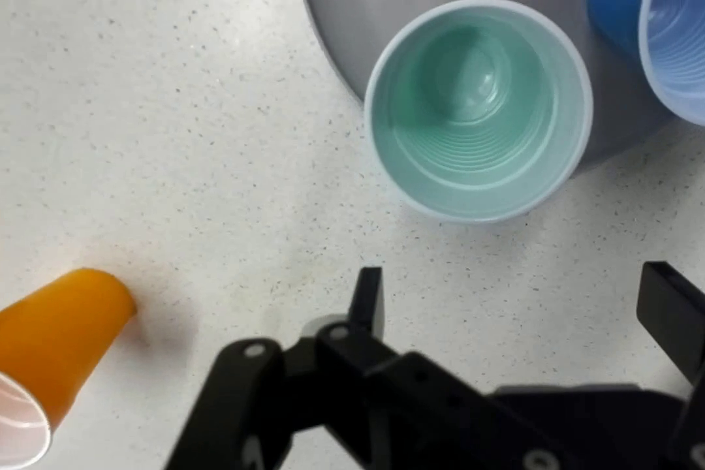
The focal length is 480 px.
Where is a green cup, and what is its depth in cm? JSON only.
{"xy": [480, 90], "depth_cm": 30.3}
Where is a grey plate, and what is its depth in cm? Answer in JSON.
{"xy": [358, 25], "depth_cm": 28.5}
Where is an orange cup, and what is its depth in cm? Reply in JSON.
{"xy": [62, 325], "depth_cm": 31.0}
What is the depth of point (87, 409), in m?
0.433
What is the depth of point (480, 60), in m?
0.295
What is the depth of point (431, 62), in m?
0.295
